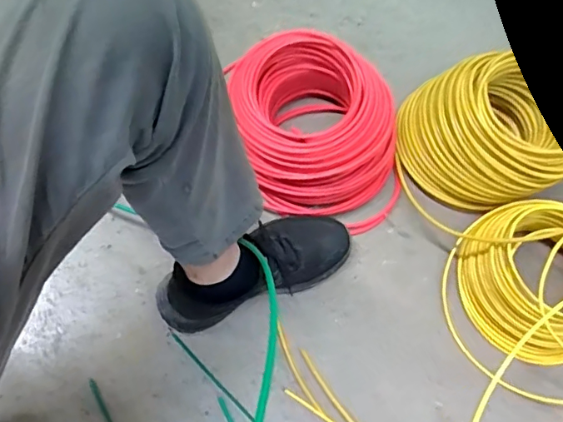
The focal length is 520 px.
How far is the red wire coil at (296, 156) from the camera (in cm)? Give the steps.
Edges: (308, 28), (308, 216)
True size ≈ 28.1 cm
Size in pixels = 216 - 28 = 188 px
Depth = focal length * true size / size in pixels = 520 * 28.1 / 188 = 77.7 cm
